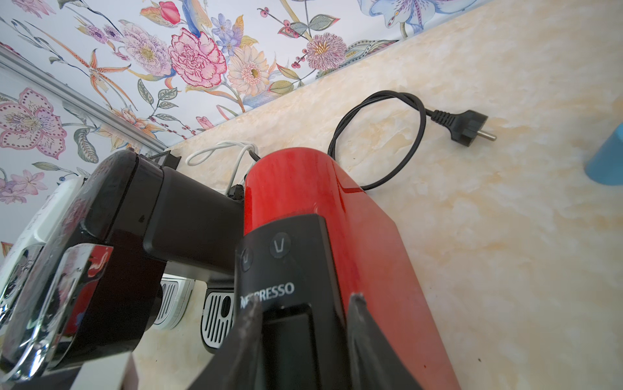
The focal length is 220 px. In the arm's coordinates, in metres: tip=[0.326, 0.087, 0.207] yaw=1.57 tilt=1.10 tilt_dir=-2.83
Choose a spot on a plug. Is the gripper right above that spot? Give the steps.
Plug: at (466, 123)
Going straight down, the gripper lands at: (305, 311)
Offset right in the picture ≈ 0.124 m
Offset up in the picture ≈ 0.186 m
Picture right, in the arm's axes = (cos(yaw), sin(yaw)) = (cos(1.57), sin(1.57)) = (0.001, 1.000)
Picture up, in the arm's axes = (-sin(yaw), cos(yaw)) = (-1.000, 0.001)
Move = offset right × picture right + offset up × picture up = 0.124 × (0.001, 1.000) + 0.186 × (-1.000, 0.001) = (-0.186, 0.124) m
New position = tip + move = (0.326, 0.087) + (-0.186, 0.124) = (0.140, 0.211) m
Distance to move = √((-0.186)² + 0.124²) = 0.224 m
Lined up (within 0.02 m)? 0.224 ≥ 0.02, so no
